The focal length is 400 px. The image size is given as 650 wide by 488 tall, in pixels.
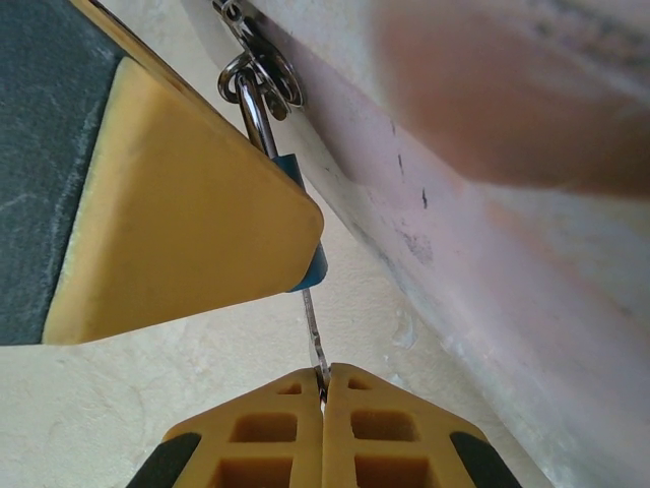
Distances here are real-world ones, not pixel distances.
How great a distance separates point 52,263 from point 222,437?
0.04 m

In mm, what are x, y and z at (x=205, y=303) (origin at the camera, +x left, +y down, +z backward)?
(18, 10, -62)

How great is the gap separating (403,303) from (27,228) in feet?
0.44

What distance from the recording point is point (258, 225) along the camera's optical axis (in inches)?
2.46

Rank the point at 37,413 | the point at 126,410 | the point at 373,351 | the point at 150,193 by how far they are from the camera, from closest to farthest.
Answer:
the point at 150,193 → the point at 373,351 → the point at 126,410 → the point at 37,413

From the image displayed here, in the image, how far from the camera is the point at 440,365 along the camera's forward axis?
0.14 meters

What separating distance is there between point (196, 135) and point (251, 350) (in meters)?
0.15

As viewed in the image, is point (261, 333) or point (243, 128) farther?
point (243, 128)

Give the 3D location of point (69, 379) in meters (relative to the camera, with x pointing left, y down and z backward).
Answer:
(0.154, 0.084, -0.241)

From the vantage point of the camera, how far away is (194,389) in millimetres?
194

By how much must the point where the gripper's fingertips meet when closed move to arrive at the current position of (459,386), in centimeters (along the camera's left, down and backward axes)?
(-4.7, 1.7, -4.6)

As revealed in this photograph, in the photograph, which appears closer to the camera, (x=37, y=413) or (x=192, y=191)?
(x=192, y=191)

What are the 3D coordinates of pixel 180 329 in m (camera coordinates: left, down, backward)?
(0.075, 0.047, -0.211)

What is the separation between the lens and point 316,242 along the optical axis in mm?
73

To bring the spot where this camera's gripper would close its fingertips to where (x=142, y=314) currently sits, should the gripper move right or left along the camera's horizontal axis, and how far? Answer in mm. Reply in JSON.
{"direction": "left", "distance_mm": 26}

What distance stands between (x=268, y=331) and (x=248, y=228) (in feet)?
0.43

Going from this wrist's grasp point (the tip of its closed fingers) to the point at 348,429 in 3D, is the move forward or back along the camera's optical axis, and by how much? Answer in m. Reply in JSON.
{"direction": "back", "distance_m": 0.028}

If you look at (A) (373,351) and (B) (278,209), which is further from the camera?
(A) (373,351)

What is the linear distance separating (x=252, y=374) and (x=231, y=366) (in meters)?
0.01

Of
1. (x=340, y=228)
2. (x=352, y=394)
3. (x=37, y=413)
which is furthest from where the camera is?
(x=37, y=413)

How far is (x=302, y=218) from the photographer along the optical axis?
0.224 ft

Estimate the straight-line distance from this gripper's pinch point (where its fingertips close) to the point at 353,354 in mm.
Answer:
70

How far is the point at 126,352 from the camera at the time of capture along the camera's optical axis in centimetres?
22.5

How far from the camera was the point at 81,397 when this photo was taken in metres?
0.23

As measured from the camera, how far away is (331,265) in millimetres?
179

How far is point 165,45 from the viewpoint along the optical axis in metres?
0.31

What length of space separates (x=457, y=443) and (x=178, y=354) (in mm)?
176
